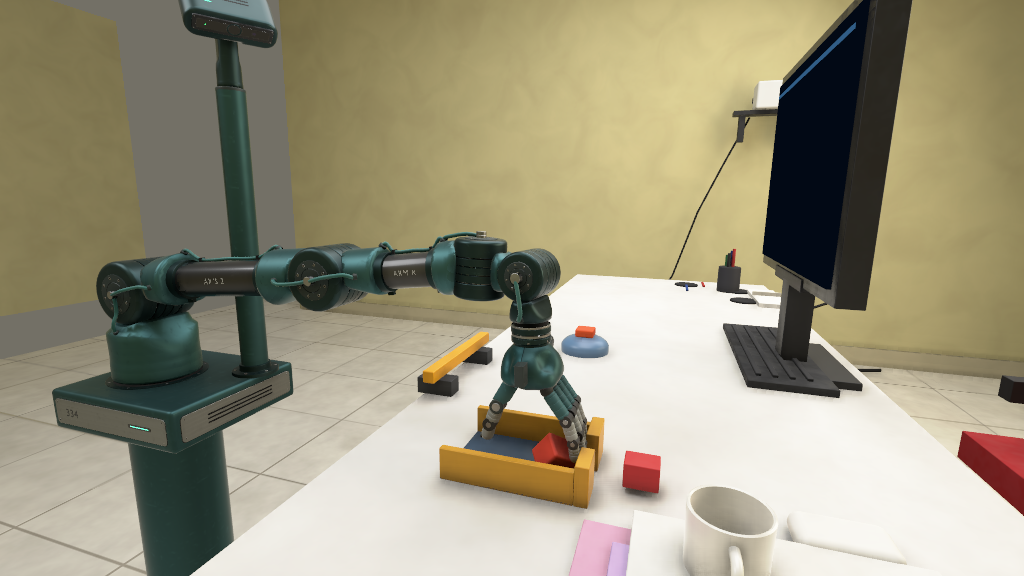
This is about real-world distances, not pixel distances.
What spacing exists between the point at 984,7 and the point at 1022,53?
1.222ft

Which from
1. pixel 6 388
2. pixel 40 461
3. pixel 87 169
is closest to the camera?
pixel 40 461

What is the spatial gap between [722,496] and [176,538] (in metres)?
1.10

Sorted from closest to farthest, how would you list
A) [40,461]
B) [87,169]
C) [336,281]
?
[336,281], [40,461], [87,169]

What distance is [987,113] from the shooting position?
3.10m

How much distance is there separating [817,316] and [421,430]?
12.118ft

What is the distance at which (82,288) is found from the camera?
5.27 meters

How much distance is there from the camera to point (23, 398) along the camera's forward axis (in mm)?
2784

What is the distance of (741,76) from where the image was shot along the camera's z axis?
349.6 cm

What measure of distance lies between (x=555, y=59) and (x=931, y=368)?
361.8cm

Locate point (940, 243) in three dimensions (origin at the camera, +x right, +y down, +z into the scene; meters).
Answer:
(2.955, -0.307, 3.296)

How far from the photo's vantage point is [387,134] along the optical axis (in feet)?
14.63

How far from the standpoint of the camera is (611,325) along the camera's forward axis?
1.60 metres

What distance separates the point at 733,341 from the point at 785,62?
2987mm

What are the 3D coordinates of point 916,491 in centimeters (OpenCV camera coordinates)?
(58.6, 29.5, 69.3)

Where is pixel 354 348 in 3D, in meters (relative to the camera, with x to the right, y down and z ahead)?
(-1.248, 0.479, 3.786)

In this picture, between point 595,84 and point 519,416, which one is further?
point 595,84

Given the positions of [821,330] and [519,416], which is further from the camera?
[821,330]

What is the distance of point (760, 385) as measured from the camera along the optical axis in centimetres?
106.5

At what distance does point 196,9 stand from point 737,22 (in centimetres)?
370.4

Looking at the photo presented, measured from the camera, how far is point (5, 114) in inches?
179.82

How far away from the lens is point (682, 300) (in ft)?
6.62

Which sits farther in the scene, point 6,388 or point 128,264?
point 6,388
